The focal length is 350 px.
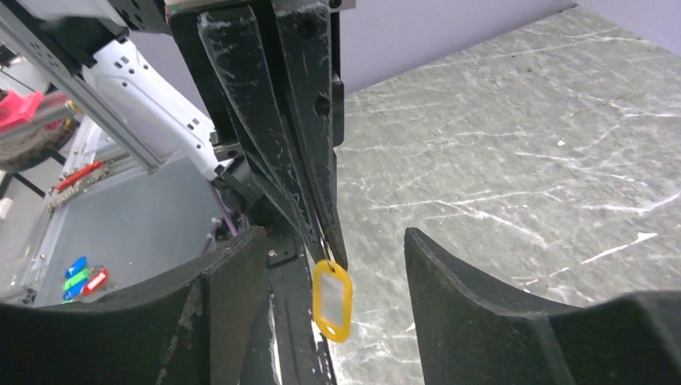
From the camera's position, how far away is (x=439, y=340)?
9.4 cm

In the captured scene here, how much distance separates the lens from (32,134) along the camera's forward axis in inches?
44.54

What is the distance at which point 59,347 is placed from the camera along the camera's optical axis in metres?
0.048

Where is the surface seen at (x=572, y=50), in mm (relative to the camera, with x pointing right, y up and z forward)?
(436, 271, 664)

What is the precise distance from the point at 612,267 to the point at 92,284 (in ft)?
2.581

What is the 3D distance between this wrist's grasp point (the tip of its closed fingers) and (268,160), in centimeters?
4.4

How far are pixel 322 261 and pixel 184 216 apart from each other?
0.572m

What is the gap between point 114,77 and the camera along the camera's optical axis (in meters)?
0.408

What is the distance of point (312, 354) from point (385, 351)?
9.2 centimetres

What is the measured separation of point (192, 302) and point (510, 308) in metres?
0.069

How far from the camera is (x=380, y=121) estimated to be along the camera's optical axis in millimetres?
681

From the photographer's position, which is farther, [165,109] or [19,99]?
[19,99]

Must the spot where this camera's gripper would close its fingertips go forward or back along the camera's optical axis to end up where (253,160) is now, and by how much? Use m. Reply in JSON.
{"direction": "forward", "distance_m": 0.038}

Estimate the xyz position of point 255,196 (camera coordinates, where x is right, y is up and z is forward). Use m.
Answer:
(-0.127, -0.007, 0.488)

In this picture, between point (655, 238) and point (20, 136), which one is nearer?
point (655, 238)

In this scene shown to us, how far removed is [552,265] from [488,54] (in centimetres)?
48.0

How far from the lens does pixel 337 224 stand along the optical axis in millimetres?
167

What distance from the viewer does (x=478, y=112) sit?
62.6 cm

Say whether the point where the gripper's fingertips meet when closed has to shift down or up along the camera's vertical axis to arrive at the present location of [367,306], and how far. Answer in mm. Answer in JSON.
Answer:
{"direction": "down", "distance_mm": 135}

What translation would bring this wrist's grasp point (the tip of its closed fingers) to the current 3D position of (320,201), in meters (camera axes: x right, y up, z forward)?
(-0.007, 0.014, 0.013)

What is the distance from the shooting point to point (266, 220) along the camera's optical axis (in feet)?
1.813

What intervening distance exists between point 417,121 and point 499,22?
355 millimetres

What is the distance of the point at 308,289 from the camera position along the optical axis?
49.7cm

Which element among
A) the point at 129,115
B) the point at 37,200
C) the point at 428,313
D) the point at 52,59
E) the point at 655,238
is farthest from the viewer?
the point at 37,200

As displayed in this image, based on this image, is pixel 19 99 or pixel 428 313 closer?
pixel 428 313

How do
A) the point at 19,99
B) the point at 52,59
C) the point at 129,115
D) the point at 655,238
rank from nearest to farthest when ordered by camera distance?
1. the point at 52,59
2. the point at 655,238
3. the point at 129,115
4. the point at 19,99

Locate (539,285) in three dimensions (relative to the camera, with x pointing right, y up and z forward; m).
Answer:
(0.235, -0.115, 0.422)
